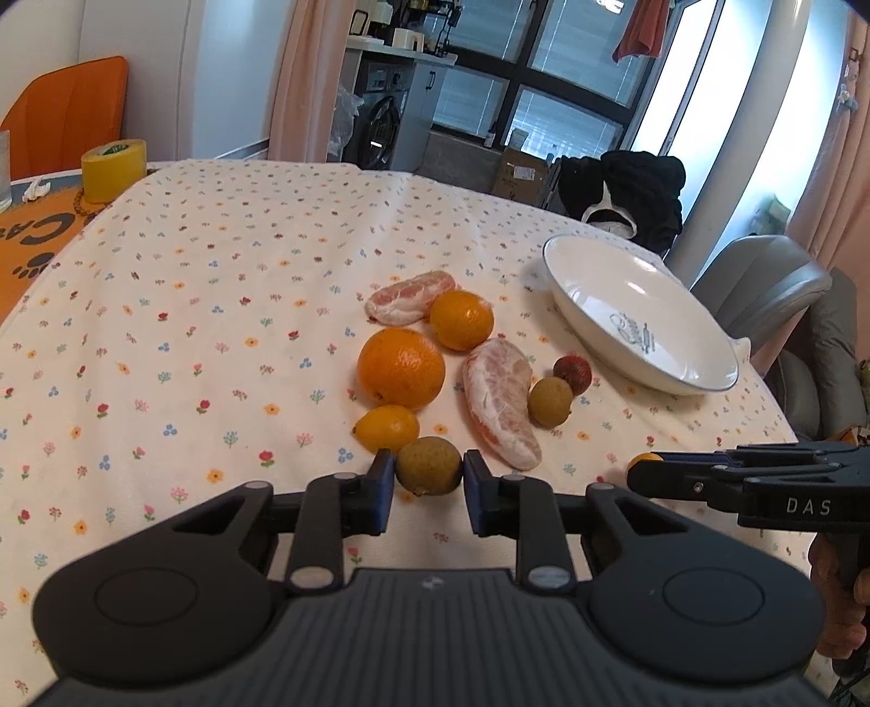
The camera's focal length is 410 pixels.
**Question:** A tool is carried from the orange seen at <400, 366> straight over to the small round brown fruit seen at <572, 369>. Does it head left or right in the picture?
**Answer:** right

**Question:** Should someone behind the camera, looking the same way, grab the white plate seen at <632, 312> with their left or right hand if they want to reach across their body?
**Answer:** left

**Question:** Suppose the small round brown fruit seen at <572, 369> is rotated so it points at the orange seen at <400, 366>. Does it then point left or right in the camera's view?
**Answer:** left

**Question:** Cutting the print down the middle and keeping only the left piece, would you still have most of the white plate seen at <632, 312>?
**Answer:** no

